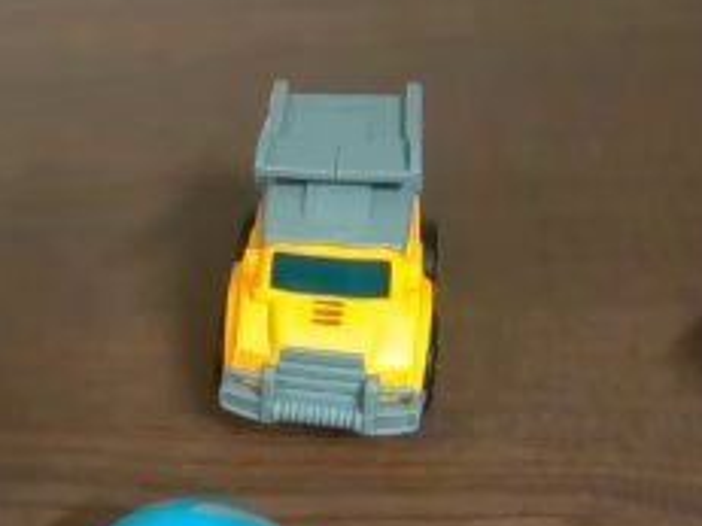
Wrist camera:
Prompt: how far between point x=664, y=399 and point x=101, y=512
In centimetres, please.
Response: 17.1

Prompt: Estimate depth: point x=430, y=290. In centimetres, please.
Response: 28.9

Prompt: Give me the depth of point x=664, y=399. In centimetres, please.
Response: 32.2

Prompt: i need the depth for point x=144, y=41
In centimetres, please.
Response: 47.8

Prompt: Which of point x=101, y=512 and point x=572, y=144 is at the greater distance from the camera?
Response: point x=572, y=144

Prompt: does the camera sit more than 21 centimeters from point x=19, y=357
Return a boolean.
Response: True

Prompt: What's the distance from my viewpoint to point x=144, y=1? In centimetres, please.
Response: 51.0

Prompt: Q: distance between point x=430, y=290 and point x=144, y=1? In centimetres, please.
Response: 29.4

